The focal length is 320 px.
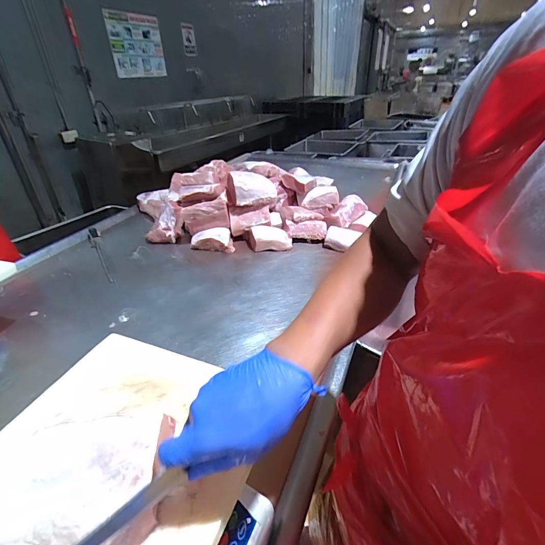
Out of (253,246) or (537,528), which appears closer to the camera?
(537,528)

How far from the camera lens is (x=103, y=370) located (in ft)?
1.526

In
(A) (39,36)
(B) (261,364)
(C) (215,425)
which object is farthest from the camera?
(A) (39,36)

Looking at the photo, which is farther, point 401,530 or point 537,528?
point 401,530

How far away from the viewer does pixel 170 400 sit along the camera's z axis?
418 mm

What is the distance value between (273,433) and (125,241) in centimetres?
117.2

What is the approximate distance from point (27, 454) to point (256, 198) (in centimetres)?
98.5

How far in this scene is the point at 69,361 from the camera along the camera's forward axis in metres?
0.752

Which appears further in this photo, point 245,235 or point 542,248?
point 245,235

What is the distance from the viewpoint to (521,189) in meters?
0.178

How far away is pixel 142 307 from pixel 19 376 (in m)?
0.304

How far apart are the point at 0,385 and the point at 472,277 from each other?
3.043 feet

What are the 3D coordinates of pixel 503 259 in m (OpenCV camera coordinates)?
(0.131, -0.008, 0.181)

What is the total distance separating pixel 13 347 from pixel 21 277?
1.355ft

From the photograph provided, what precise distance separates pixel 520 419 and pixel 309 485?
16.36 inches

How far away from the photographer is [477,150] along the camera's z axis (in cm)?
22.2

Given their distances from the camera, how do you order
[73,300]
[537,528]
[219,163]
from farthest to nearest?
[219,163] → [73,300] → [537,528]

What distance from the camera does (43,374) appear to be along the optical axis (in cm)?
72.7

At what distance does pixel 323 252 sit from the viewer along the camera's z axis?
1143 millimetres

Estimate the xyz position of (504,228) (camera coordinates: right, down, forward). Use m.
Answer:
(0.134, -0.025, 0.184)

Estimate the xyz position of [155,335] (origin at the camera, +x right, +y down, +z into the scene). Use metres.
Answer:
(-0.292, 0.157, 0.791)

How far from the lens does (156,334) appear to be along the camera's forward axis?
0.791 meters

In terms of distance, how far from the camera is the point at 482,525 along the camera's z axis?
16.9 centimetres
